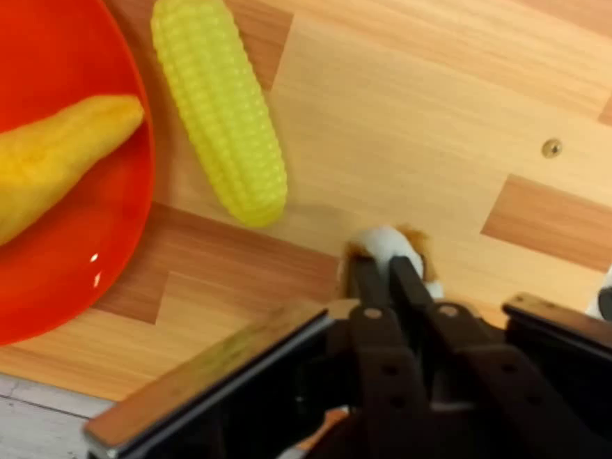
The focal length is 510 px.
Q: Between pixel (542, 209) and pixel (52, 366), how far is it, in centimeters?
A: about 24.7 centimeters
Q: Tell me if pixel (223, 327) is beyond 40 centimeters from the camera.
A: no
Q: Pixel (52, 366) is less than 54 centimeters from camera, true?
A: yes
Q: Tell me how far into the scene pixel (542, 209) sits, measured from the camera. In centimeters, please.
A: about 23.2 centimeters
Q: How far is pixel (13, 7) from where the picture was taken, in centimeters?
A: about 19.3 centimeters
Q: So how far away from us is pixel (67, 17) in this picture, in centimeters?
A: about 19.4 centimeters
